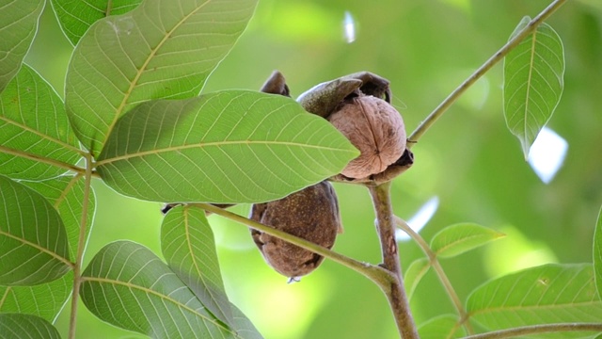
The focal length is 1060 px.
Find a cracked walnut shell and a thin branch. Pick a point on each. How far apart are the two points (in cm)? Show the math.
Cracked walnut shell: at (371, 134), depth ≈ 43.6 cm
Thin branch: at (305, 245), depth ≈ 43.4 cm
Gap across the image ≈ 5.3 cm
Depth gap = 43.6 - 43.4 = 0.2 cm
Distance = √(gap across the image² + depth gap²) = √(5.3² + 0.2²) = 5.3 cm
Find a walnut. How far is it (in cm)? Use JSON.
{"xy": [300, 223], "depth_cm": 46.3}
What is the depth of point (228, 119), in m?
0.37
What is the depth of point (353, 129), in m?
0.44
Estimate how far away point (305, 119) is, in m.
0.37
